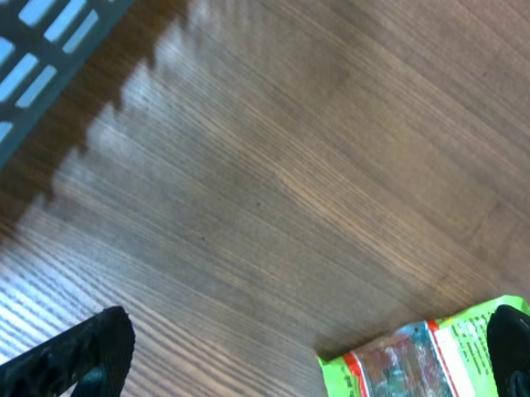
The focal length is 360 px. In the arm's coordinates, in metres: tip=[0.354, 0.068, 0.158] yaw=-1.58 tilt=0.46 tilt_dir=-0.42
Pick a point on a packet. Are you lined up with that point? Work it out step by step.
Packet: pixel (427, 362)
Where the gripper would land: (265, 237)
Offset right in the picture ~ 0.121 m
Offset up in the picture ~ -0.094 m
Picture right, in the arm's axes = (cos(yaw), sin(yaw)) = (cos(-1.58), sin(-1.58)) = (-0.009, -1.000)
Picture up, in the arm's axes = (-sin(yaw), cos(yaw)) = (1.000, -0.009)
Move = offset right * picture right + offset up * picture up = 0.121 * (-0.009, -1.000) + (-0.094) * (1.000, -0.009) = (-0.095, -0.120) m
Target = tip + move = (0.354, 0.068) + (-0.095, -0.120) = (0.259, -0.052) m
Distance to move = sqrt((-0.095)**2 + (-0.120)**2) = 0.153 m
Lined up (within 0.02 m)? 0.153 >= 0.02, so no
